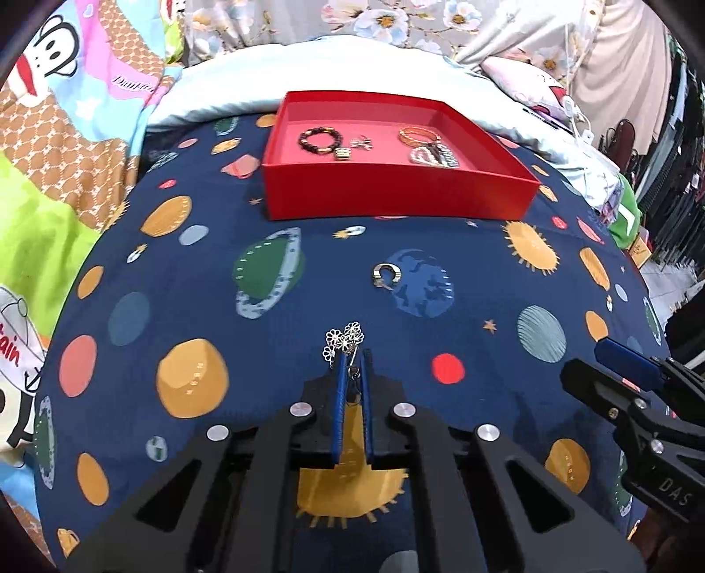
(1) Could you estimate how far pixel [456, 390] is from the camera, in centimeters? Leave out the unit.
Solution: 13.7
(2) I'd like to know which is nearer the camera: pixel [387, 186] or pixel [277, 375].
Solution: pixel [277, 375]
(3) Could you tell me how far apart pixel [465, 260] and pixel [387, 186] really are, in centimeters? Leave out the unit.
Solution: 8.1
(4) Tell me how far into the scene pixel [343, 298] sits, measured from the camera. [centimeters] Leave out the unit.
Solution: 16.6
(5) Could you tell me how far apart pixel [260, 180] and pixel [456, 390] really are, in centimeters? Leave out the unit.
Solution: 23.8
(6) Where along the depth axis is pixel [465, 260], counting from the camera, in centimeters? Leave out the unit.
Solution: 19.4
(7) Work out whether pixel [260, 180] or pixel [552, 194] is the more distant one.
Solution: pixel [552, 194]
